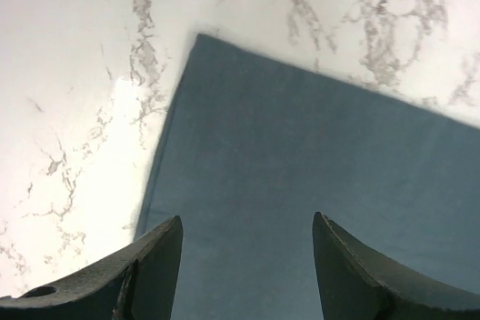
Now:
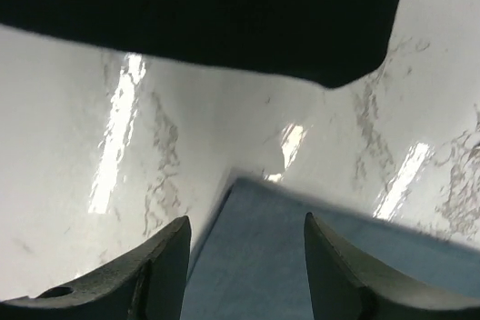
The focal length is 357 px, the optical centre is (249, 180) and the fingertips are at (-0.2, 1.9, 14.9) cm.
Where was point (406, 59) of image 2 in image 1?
out of view
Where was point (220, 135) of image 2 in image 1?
[182, 1]
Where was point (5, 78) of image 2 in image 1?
out of view
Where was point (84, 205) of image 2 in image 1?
[82, 68]
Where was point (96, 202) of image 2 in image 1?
[92, 63]
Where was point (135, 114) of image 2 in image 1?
out of view
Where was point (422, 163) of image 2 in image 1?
[340, 20]
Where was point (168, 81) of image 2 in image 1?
out of view
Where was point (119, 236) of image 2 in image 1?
[111, 94]
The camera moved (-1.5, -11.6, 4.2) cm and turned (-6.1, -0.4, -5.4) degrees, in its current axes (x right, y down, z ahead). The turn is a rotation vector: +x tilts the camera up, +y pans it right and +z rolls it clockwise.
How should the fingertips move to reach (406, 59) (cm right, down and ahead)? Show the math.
In image 1: out of view, so can't triangulate
Depth ≈ 15.8 cm
Right of the camera = (x − centre x) × depth ÷ focal length = (406 − 249) × 15.8 ÷ 357 = 6.9 cm
Down from the camera = (y − centre y) × depth ÷ focal length = (59 − 180) × 15.8 ÷ 357 = -5.4 cm
From the fingertips = (right, down, depth) − fingertips = (6.9, -5.4, 15.8) − (-0.2, 1.9, 14.9) = (7.1, -7.3, 0.9) cm
Would closing now pinch that exact spot? no
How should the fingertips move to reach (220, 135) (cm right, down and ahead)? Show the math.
In image 1: (182, 1)
Lens distortion: small
With the camera's turn undone = (182, 1) rotated by (6.1, 0.4, 5.4) degrees = (200, -55)
Shift in y = -55 − 135 = -190 px
Pixels from centre = -55 − 180 = -235 px
Depth = (focal length × move down − pixels from centre × move ahead) ÷ shift = (357 × (-11.6) − (-235) × 4.2) ÷ (-190) = (-4141.2 − (-987)) ÷ (-190) = -3154.2 ÷ (-190) = 16.6 cm
Right of the camera = (x − centre x) × depth ÷ focal length = (220 − 249) × 16.6 ÷ 357 = -1.3 cm
Down from the camera = (y − centre y) × depth ÷ focal length = (135 − 180) × 16.6 ÷ 357 = -2.1 cm
From the fingertips = (right, down, depth) − fingertips = (-1.3, -2.1, 16.6) − (-0.2, 1.9, 14.9) = (-1.1, -4.0, 1.7) cm
Would closing now pinch that exact spot? no
